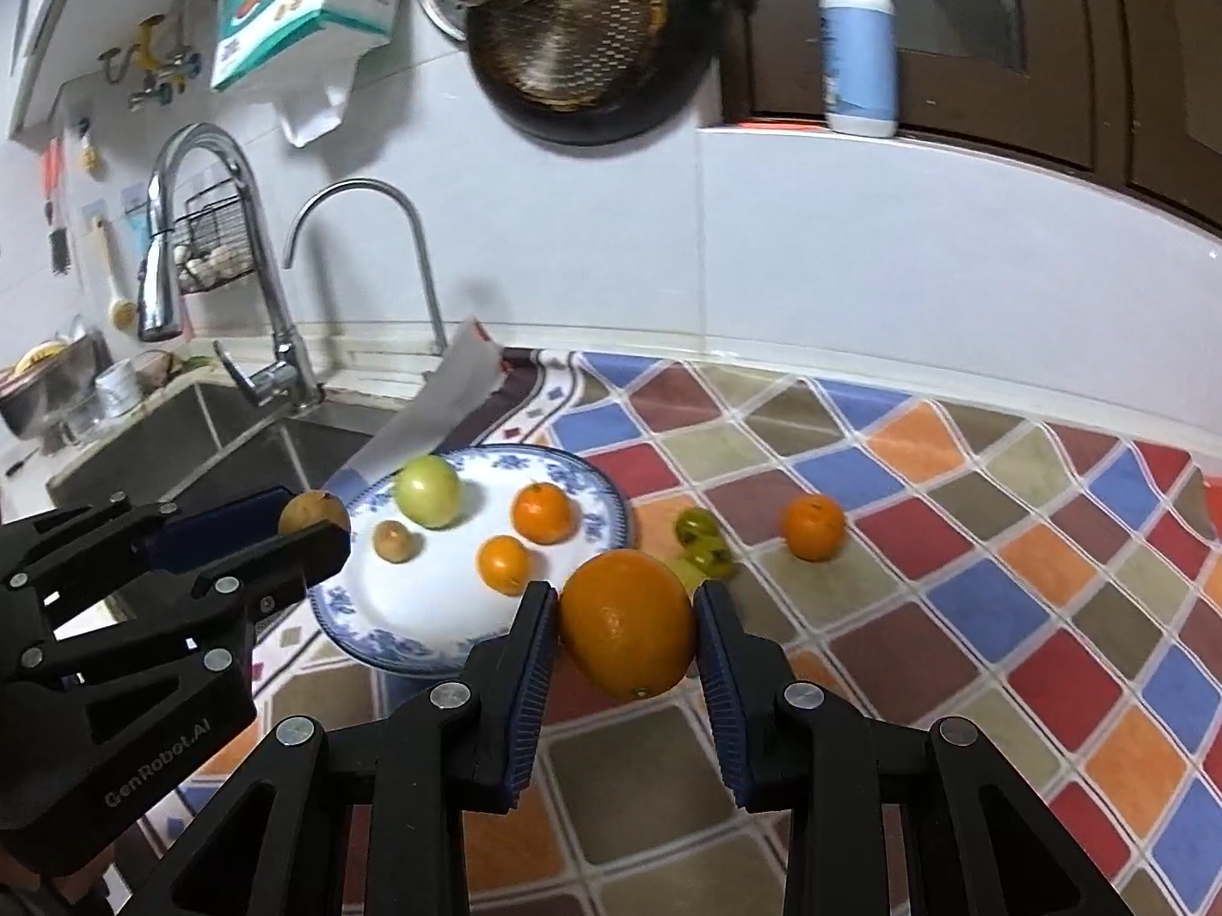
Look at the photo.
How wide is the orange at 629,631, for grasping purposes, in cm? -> 3 cm
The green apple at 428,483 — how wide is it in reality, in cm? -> 5 cm
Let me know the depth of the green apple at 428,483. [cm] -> 34 cm
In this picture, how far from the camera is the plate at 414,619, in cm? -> 29 cm
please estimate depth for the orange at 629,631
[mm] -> 105 mm
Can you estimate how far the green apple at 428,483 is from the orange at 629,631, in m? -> 0.27 m
